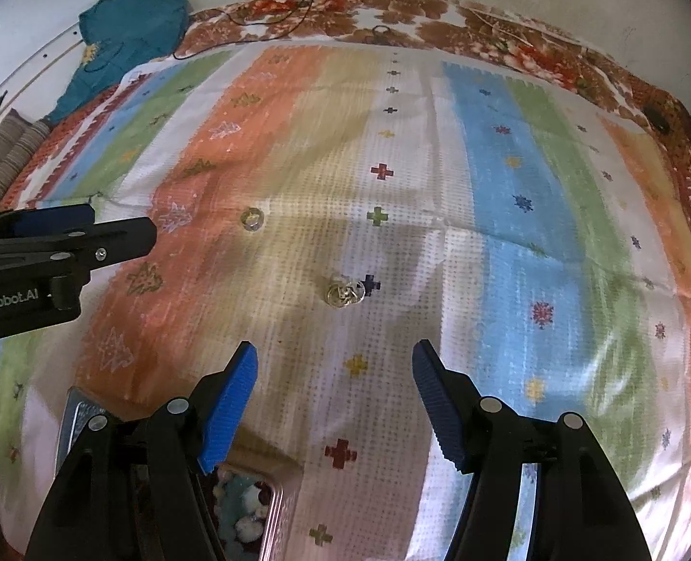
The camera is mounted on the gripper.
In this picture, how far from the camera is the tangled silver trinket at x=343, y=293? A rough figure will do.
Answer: Depth: 20 centimeters.
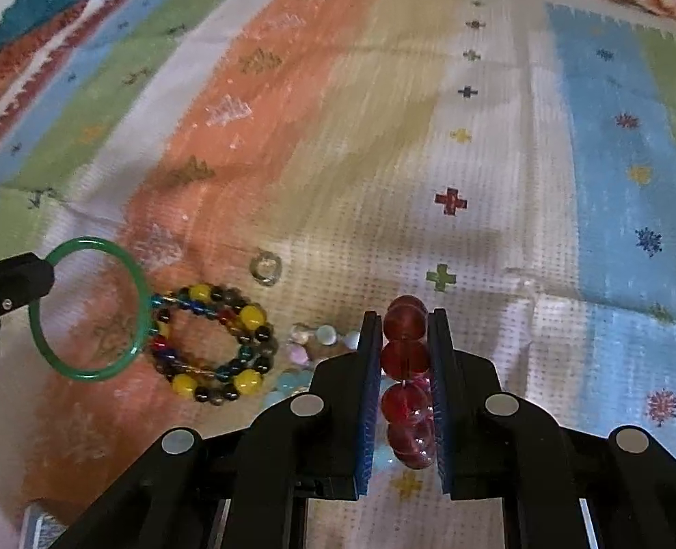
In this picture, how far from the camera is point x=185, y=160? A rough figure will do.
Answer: Depth: 30 centimeters.
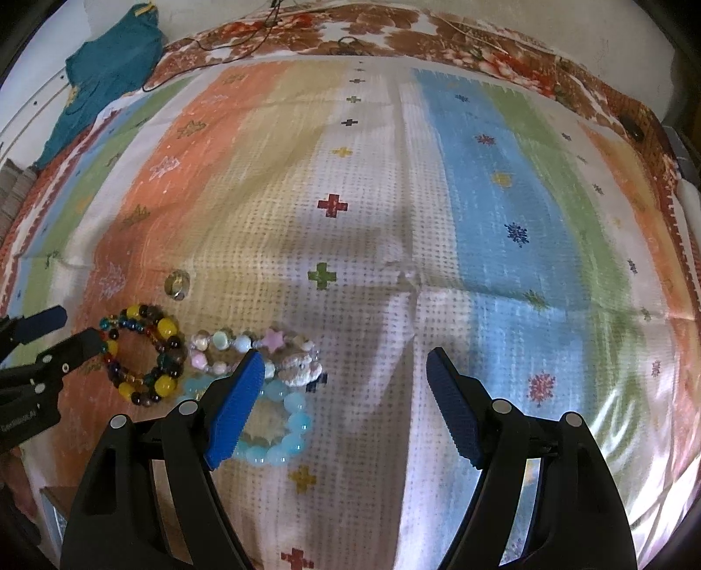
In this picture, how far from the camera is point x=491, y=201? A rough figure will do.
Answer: Depth: 18 centimeters.
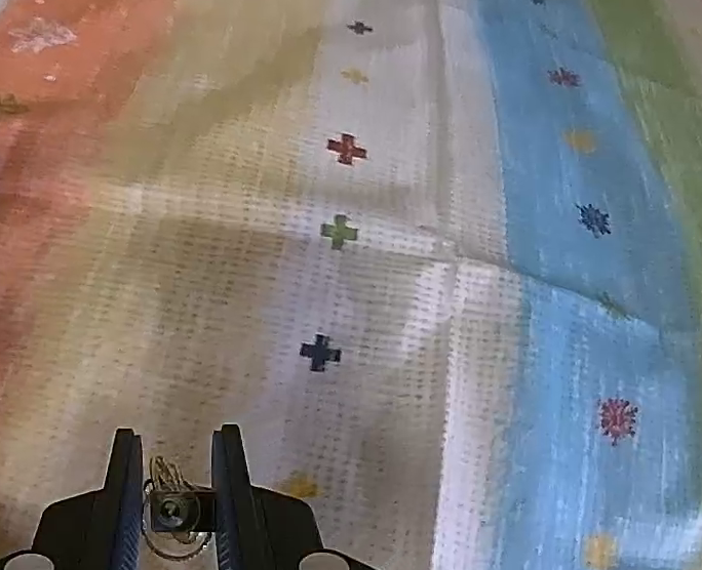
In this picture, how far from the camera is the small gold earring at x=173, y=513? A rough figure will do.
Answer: Depth: 11 centimeters.
